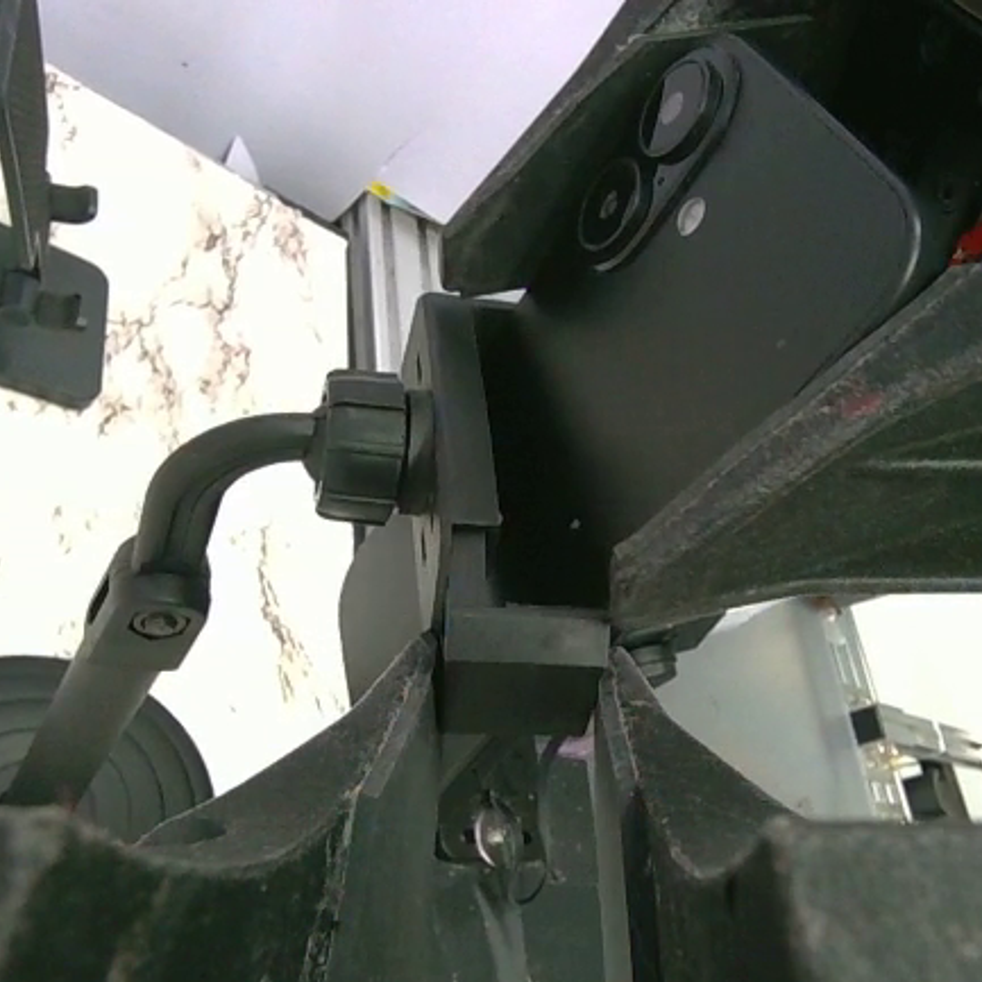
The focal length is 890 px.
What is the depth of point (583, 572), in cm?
13.9
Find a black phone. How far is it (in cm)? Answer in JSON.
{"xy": [742, 239], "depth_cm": 12.5}
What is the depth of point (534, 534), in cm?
15.0
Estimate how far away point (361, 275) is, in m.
0.528
